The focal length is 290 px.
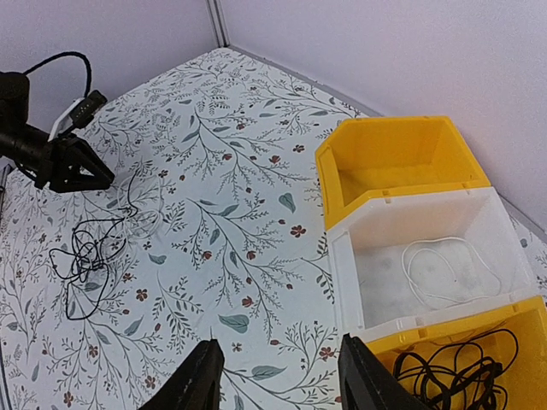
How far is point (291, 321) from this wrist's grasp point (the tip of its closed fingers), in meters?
0.191

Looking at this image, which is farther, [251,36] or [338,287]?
[251,36]

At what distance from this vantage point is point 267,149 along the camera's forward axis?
430 mm

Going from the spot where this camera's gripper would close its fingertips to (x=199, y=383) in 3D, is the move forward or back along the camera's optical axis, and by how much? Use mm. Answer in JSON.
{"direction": "back", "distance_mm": 21}

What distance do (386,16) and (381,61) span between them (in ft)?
0.252

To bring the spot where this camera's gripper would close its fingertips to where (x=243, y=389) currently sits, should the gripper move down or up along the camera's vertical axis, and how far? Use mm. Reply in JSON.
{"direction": "down", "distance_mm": 122}

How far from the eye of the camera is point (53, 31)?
0.481 meters

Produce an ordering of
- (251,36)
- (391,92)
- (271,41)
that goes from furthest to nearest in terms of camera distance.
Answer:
(251,36) > (271,41) > (391,92)

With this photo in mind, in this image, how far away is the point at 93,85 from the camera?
0.638m

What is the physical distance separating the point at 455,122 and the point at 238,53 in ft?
1.840

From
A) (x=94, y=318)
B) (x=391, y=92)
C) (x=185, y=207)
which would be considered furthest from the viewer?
(x=391, y=92)

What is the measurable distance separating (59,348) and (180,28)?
79.5 cm

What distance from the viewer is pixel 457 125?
351 mm

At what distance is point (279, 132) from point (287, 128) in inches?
0.62

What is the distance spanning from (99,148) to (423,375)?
0.639 metres

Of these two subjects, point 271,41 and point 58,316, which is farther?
point 271,41

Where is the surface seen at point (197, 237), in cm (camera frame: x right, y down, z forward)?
(-9.4, 4.3, 34.9)

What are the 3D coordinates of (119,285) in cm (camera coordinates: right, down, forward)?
(-19.4, 10.3, 31.9)

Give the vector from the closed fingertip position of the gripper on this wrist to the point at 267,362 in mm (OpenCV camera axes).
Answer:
(-8, 99, 156)

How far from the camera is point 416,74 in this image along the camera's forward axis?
36.3 centimetres

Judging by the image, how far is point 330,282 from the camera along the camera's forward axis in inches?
11.49

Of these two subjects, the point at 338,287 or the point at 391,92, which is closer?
the point at 338,287

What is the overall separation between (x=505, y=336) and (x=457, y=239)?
0.127 meters

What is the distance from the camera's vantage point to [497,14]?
0.210 metres

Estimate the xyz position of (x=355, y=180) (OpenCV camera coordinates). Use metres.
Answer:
(0.105, -0.029, 0.365)

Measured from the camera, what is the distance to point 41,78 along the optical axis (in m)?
0.529

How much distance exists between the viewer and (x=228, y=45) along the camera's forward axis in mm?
782
